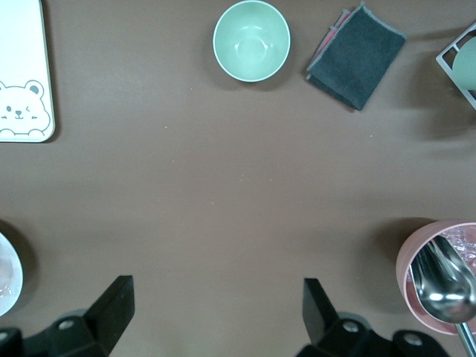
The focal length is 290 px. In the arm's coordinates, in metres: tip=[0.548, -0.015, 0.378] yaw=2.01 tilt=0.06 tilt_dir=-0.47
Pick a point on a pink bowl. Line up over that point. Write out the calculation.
Pink bowl: pixel (443, 228)
Going straight down, the gripper lands at: (241, 180)
Error right in the image ≈ 0.319 m
Error up in the image ≈ -0.062 m
Image right, in the arm's axes = (cos(yaw), sin(yaw)) = (cos(2.01), sin(2.01)) = (-0.425, 0.905)
Image up, in the arm's axes = (-sin(yaw), cos(yaw)) = (-0.905, -0.425)
Move = error right · image right + error up · image up = 0.319 · (-0.425, 0.905) + (-0.062) · (-0.905, -0.425) = (-0.079, 0.315) m
New position = tip + move = (0.548, -0.015) + (-0.079, 0.315) = (0.469, 0.300) m
Length of the move = √((-0.079)² + 0.315²) = 0.325 m
Lined up before moving (within 0.02 m)? 0.325 ≥ 0.02, so no
